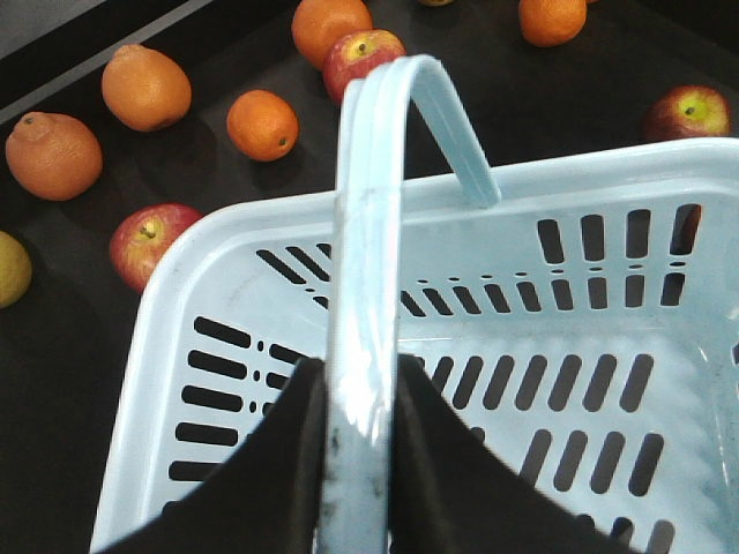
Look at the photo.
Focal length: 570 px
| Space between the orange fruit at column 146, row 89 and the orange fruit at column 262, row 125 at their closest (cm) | 8 |
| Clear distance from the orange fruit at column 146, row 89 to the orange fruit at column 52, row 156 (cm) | 3 |
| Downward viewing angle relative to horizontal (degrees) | 61 |
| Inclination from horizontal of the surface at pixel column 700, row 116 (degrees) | 18 |
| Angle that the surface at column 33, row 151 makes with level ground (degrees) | 37 |
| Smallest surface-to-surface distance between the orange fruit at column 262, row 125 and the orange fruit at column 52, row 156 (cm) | 15 |
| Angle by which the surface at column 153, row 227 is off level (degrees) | 4 |
